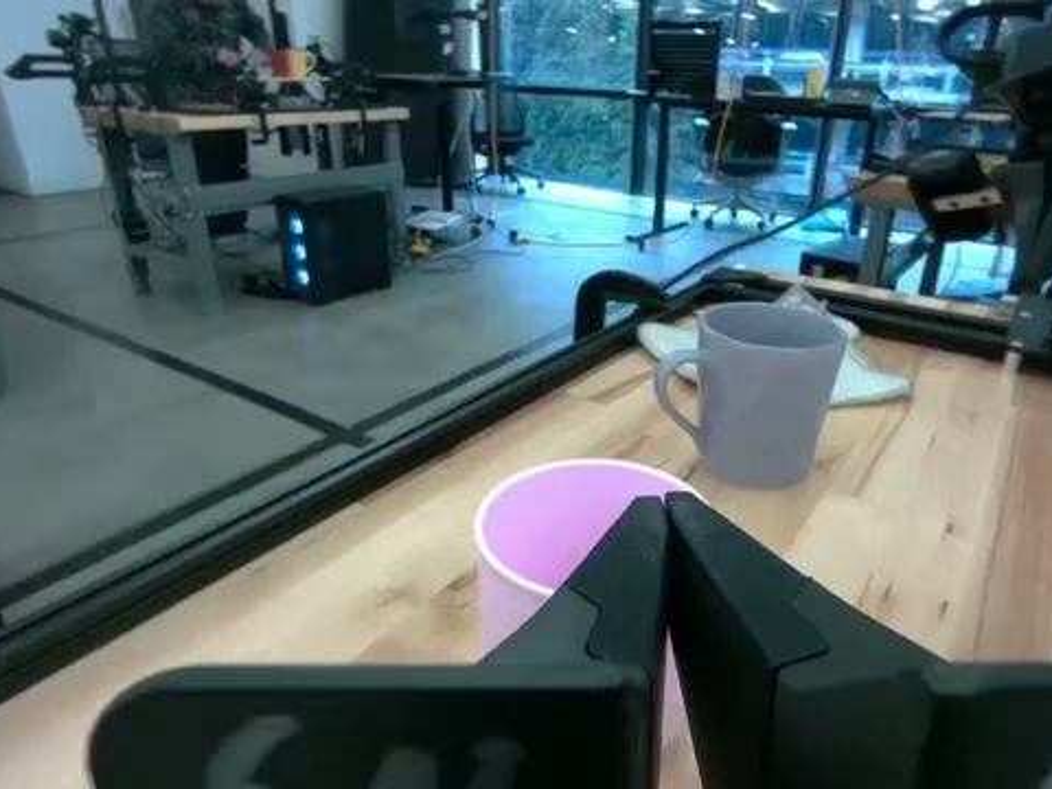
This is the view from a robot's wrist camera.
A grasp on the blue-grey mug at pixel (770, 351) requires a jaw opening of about 4.0 inches.
